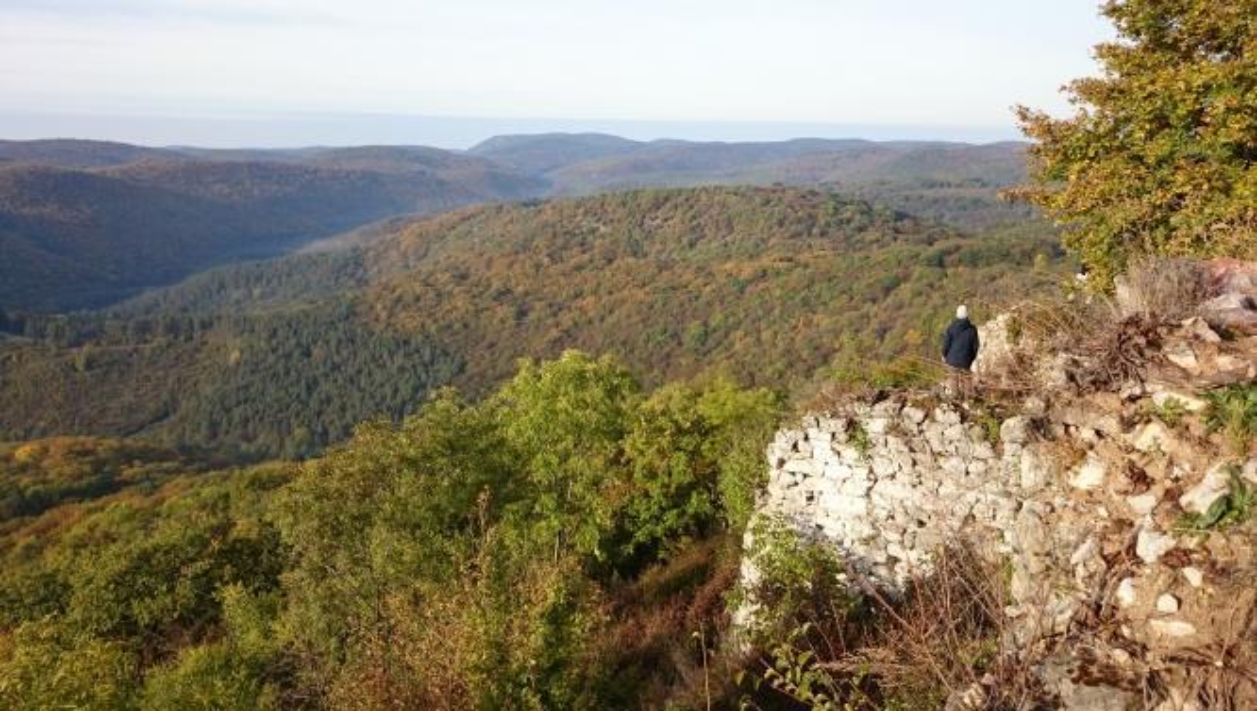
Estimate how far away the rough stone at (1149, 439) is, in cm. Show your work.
Endpoints: (1132, 439), (1170, 439)
Physical size ≈ 31.4 cm
Size in the image = 1170 - 1132 = 38 px
Focal length ≈ 780 px
Distance = focal length × physical size / size in the image = 780 × 31.4 / 38 = 644.5 cm
